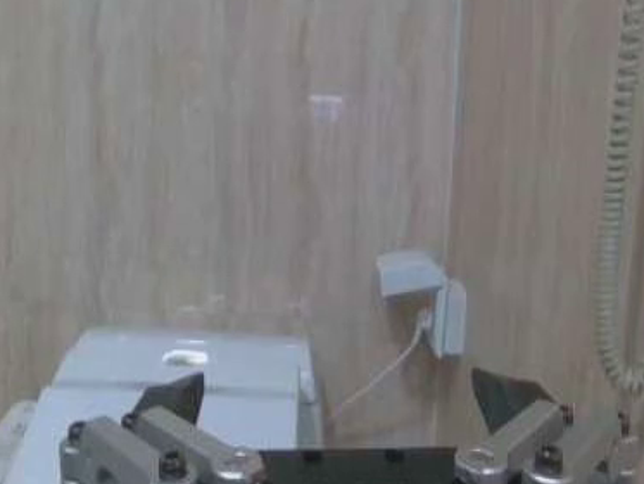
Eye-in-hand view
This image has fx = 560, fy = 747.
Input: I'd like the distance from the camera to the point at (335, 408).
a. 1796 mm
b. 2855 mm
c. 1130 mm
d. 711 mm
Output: c
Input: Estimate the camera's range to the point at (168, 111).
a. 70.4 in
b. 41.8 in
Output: b
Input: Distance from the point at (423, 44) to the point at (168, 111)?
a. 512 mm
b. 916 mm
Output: a
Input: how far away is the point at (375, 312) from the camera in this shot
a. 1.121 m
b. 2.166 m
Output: a
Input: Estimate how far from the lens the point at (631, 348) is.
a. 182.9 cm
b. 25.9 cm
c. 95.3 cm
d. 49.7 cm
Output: d
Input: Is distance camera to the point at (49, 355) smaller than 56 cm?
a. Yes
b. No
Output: b
